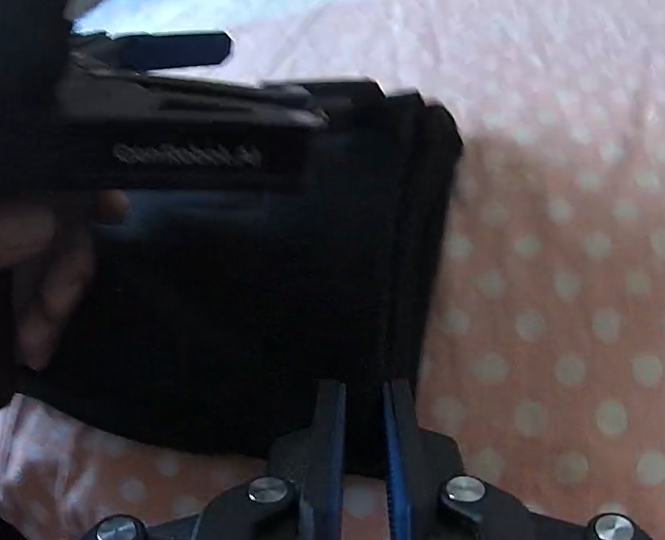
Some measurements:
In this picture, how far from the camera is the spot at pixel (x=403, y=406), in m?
Maybe 0.106 m.
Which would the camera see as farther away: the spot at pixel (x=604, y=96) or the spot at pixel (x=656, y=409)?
That would be the spot at pixel (x=604, y=96).
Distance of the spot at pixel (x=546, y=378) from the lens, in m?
Its depth is about 0.135 m.
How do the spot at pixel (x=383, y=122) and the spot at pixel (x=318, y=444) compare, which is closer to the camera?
Going with the spot at pixel (x=318, y=444).
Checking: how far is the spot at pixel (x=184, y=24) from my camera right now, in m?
It's roughly 0.509 m from the lens.
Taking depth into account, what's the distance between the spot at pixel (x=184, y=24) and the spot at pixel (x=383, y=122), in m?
Approximately 0.435 m.
